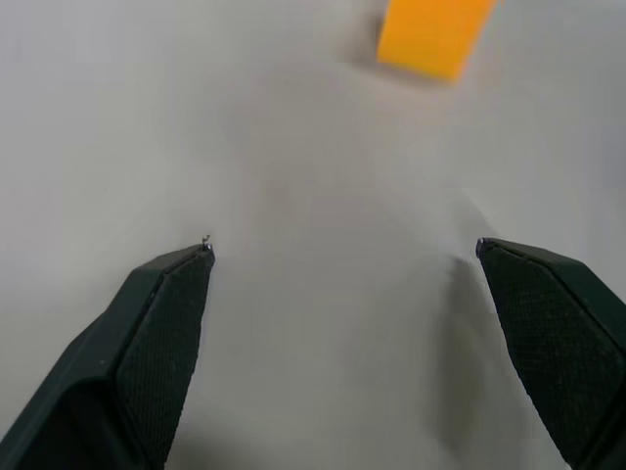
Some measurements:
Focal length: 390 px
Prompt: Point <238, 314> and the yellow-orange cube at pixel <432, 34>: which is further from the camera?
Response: yellow-orange cube at pixel <432, 34>

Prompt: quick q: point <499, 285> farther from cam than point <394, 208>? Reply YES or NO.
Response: NO.

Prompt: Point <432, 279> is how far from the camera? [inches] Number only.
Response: 4.2

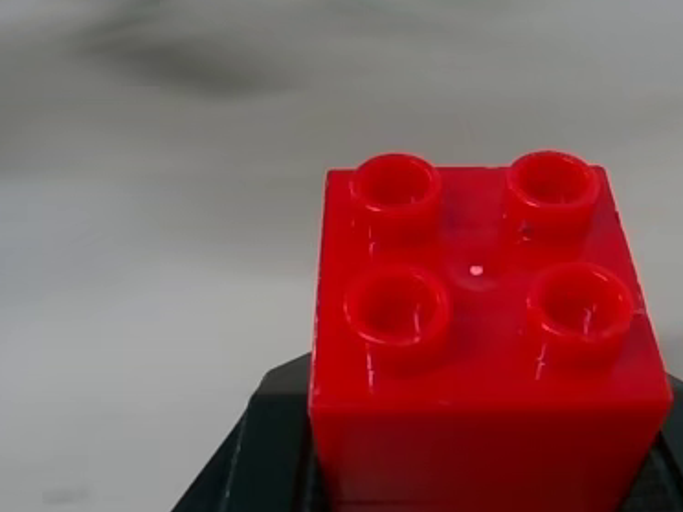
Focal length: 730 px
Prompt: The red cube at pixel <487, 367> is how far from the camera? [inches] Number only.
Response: 2.5

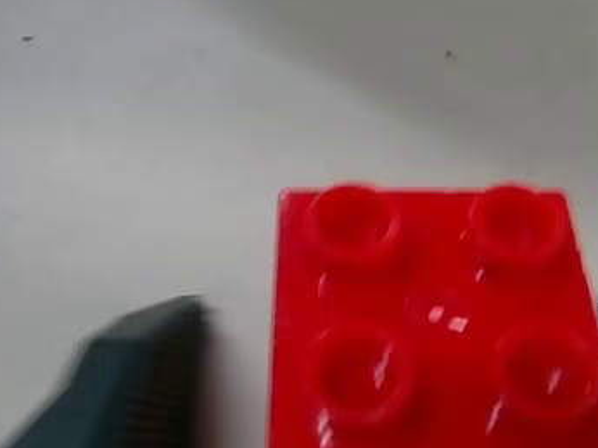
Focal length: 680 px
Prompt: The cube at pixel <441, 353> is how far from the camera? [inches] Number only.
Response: 2.6

